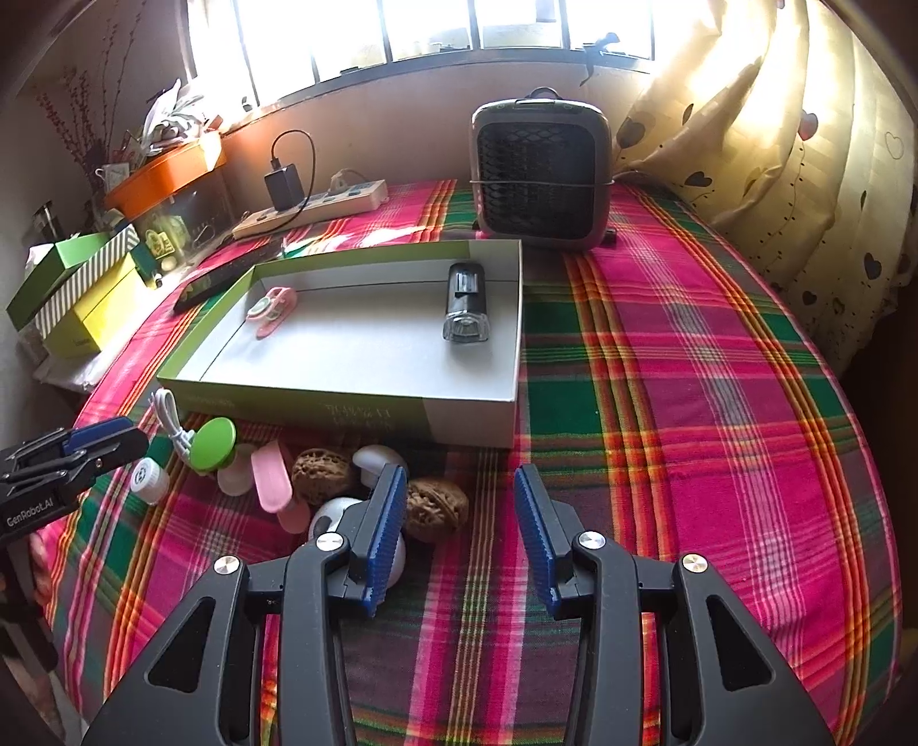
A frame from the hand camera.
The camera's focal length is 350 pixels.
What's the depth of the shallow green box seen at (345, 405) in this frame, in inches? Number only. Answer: 6.2
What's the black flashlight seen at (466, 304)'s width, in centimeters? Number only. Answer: 2.4
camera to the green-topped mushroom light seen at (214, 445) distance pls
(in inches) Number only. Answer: 5.8
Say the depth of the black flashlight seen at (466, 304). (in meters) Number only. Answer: 0.207
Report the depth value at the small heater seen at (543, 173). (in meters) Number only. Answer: 0.234
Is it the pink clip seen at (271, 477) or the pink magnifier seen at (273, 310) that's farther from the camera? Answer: pink magnifier
